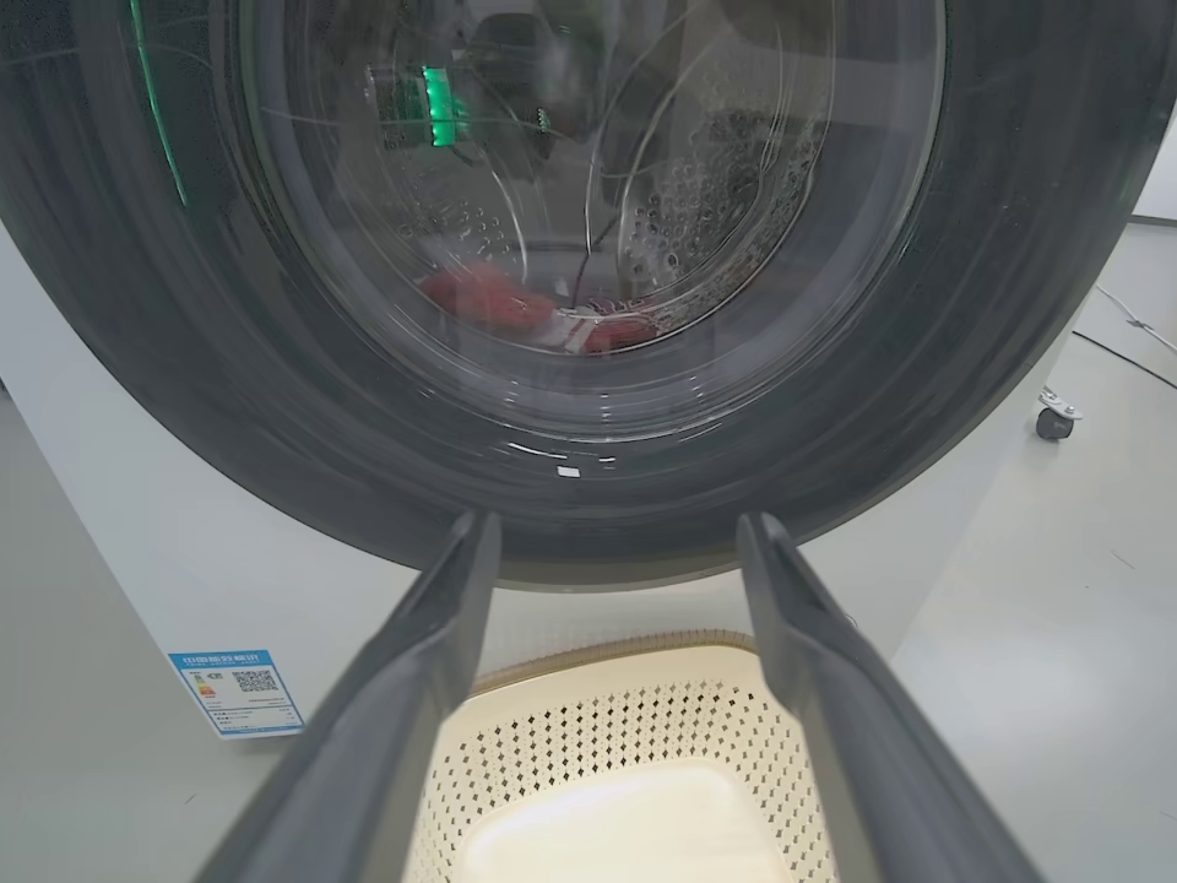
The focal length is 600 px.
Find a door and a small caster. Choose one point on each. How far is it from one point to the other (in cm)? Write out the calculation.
Door: at (619, 526), depth: about 32.0 cm
Small caster: at (1055, 424), depth: about 93.6 cm
Offset across the image: about 67.8 cm
Depth offset = 93.6 - 32.0 = 61.6 cm
Total distance = sqrt(offset across the image^2 + depth offset^2) = sqrt(67.8^2 + 61.6^2) = 91.6 cm
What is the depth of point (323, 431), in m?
0.278
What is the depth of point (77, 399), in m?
0.264
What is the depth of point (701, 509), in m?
0.322
